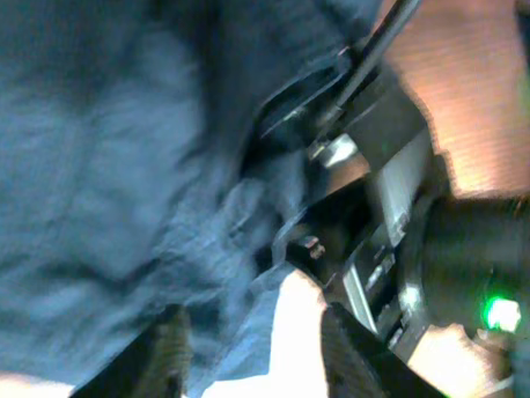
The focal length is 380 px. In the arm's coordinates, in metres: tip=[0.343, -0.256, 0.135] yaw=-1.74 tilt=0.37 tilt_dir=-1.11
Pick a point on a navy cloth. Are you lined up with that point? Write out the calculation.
Navy cloth: at (83, 212)
Going straight down, the gripper lands at: (183, 190)
Gap right in the image: about -0.057 m
Gap up in the image: about -0.010 m
Image right, in the arm's axes = (cos(yaw), sin(yaw)) = (cos(-1.74), sin(-1.74)) = (-0.168, -0.986)
Image up, in the arm's axes = (-sin(yaw), cos(yaw)) = (0.986, -0.168)
Move = gap right * image right + gap up * image up = -0.057 * (-0.168, -0.986) + (-0.010) * (0.986, -0.168) = (0.000, 0.058) m
Target = tip + move = (0.343, -0.256) + (0.000, 0.058) = (0.343, -0.198) m
Length of the move = sqrt(0.000^2 + 0.058^2) = 0.058 m
Lined up (within 0.02 m)? 0.058 >= 0.02, so no
